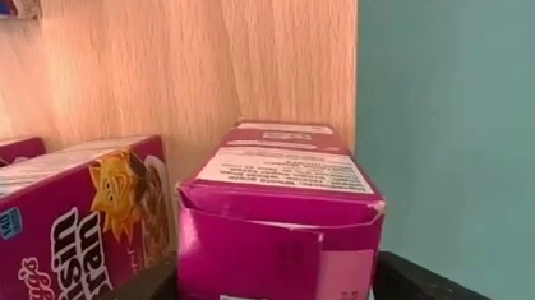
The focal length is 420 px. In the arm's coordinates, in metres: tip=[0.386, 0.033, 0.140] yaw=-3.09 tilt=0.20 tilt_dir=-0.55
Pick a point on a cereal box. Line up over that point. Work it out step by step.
Cereal box: at (272, 276)
Going straight down, the gripper lands at: (281, 269)
Error right in the image ≈ 0.001 m
Error up in the image ≈ 0.010 m
Image right, in the arm's axes = (cos(yaw), sin(yaw)) = (cos(-3.09), sin(-3.09)) = (-0.999, -0.052)
Image up, in the arm's axes = (-sin(yaw), cos(yaw)) = (0.052, -0.999)
Move = error right × image right + error up × image up = 0.001 × (-0.999, -0.052) + 0.010 × (0.052, -0.999) = (0.000, -0.010) m
New position = tip + move = (0.386, 0.033) + (0.000, -0.010) = (0.386, 0.023) m
Length of the move = √(0.000² + (-0.010)²) = 0.010 m
Already lined up (within 0.02 m)? 0.010 < 0.02, so yes
